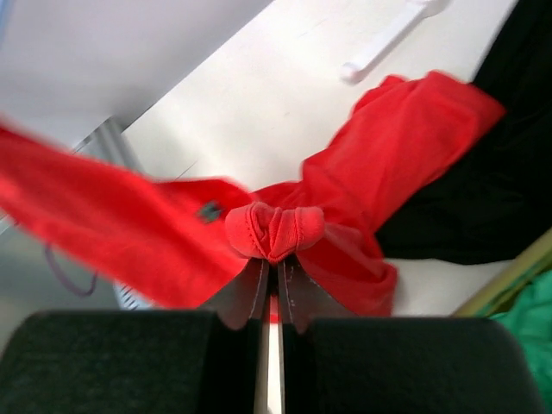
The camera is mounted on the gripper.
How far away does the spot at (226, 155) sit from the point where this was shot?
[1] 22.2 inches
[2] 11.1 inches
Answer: 1
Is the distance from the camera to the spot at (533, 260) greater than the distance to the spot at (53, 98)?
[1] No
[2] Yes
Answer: 1
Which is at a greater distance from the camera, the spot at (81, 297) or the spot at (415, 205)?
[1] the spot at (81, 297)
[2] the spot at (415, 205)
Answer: 1
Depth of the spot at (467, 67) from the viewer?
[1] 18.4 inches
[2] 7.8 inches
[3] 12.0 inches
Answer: 1
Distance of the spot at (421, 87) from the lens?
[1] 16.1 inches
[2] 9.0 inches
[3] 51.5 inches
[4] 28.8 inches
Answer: 1
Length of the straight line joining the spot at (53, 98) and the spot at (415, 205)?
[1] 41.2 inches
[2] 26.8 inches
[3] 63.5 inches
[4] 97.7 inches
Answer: 2
